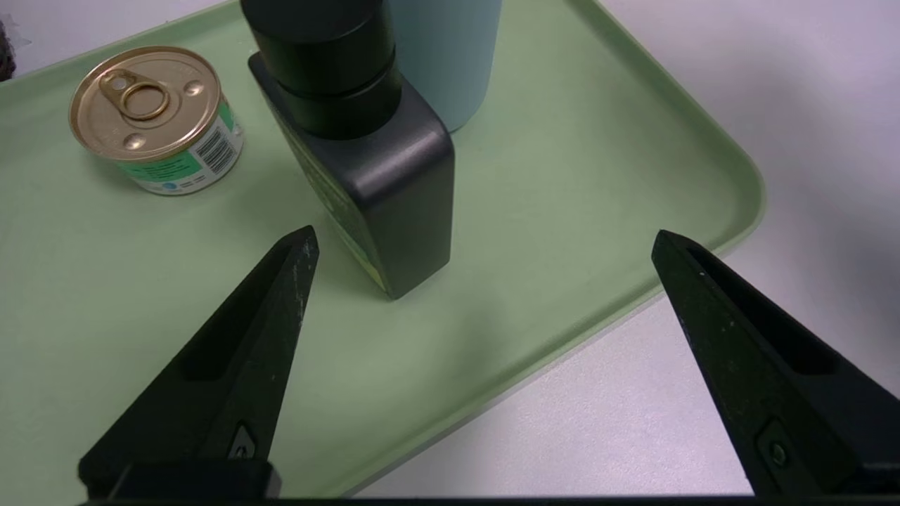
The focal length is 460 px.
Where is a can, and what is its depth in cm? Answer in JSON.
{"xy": [151, 118], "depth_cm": 20.8}
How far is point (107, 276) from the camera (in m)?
0.21
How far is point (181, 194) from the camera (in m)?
0.23
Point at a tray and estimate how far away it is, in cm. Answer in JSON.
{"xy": [598, 162], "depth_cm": 24.3}
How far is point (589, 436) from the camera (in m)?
0.19
